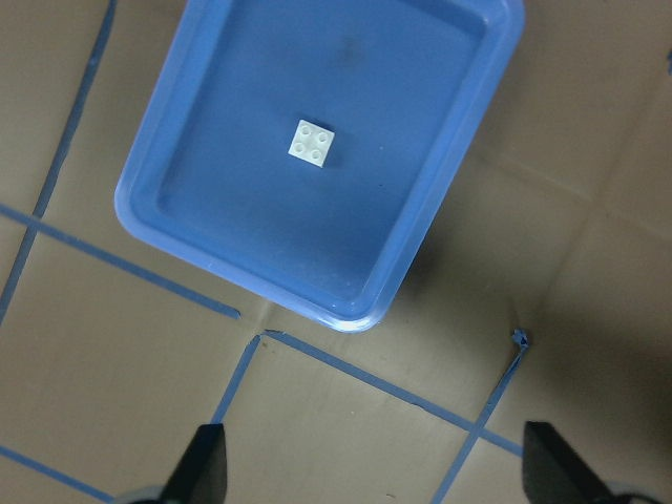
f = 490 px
Operator: How far away does the spot at pixel (56, 390) sit from the point where this was shot (millimetres)? Answer in JSON.
Robot: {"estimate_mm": 496}
Operator: How far off is the spot at pixel (47, 272) from whoever took this picture (millimetres)? Answer in JSON.
Robot: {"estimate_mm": 479}
Operator: please estimate depth for the spot at pixel (266, 482)
(in millimetres) Answer in JSON.
Robot: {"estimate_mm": 505}
Operator: What's the distance from my viewpoint to the spot at pixel (193, 339) (millimetres)? Answer in JSON.
Robot: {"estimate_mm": 485}
Operator: What depth does the camera see the spot at pixel (414, 123) at (millimetres)? Answer in JSON.
Robot: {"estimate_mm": 450}
Operator: How far away from the viewer does the spot at pixel (348, 49) sit (millimetres)? Answer in JSON.
Robot: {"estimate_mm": 442}
